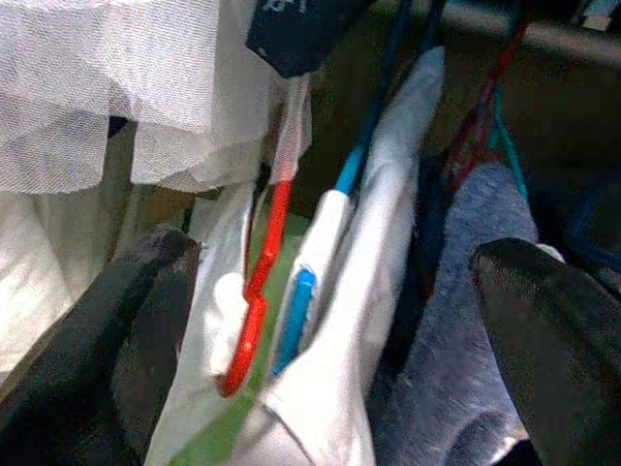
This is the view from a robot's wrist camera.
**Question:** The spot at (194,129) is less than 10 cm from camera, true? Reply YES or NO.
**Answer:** NO

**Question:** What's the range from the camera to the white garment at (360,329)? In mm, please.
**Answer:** 133

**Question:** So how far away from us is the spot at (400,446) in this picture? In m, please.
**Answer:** 0.134

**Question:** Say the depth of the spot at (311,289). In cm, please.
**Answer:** 14.4

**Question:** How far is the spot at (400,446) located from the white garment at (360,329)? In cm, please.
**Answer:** 4.0

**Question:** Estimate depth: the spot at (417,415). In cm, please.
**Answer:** 13.2

